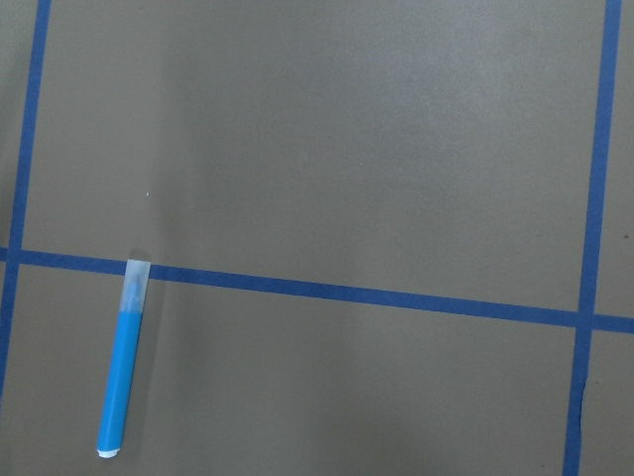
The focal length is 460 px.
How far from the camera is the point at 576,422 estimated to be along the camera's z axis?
291mm

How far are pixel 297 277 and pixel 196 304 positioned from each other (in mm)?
72

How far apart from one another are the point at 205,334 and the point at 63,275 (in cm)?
11.0

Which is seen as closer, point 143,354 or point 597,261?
point 597,261

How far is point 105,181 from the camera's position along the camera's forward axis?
12.75 inches

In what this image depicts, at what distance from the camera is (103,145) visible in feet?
1.068

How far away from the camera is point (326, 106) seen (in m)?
0.314

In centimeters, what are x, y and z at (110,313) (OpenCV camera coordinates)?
(-14.4, 5.4, 31.8)

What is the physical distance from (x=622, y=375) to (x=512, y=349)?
0.230 feet

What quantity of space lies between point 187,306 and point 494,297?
0.676 ft

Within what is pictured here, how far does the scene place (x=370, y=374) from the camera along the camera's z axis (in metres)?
0.303

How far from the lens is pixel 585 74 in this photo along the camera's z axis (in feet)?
0.988

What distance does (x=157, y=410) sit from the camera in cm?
31.3

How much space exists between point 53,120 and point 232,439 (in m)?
0.259

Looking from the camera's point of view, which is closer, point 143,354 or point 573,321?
point 573,321

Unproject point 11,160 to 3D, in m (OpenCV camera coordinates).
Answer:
(-0.222, -0.055, 0.330)

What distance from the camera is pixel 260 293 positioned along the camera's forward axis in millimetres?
312

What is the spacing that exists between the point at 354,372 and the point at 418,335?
0.161 ft

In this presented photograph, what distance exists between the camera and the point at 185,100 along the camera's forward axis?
322 millimetres

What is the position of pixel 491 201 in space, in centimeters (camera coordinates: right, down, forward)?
(11.6, -2.3, 30.2)
